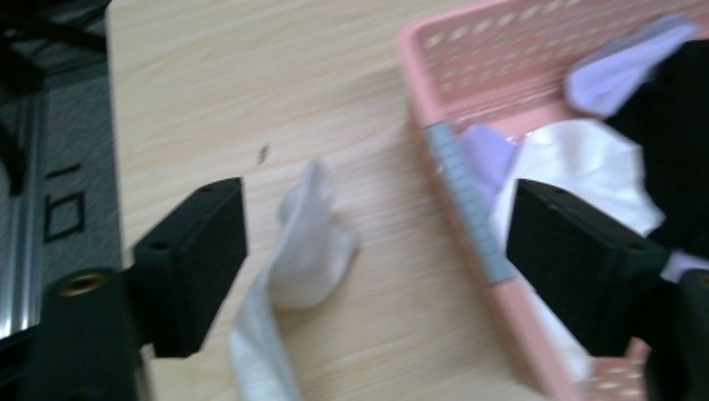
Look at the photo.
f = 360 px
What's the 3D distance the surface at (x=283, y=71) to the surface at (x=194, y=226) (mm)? 249 mm
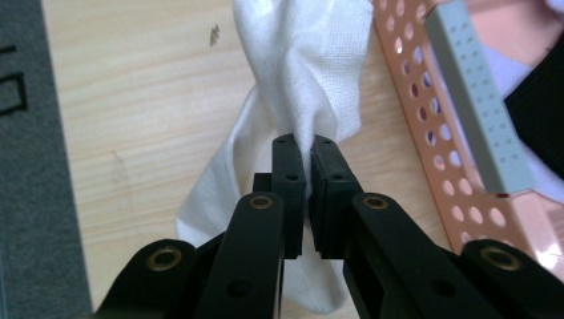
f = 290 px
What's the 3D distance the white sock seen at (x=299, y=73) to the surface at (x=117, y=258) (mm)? 157 mm
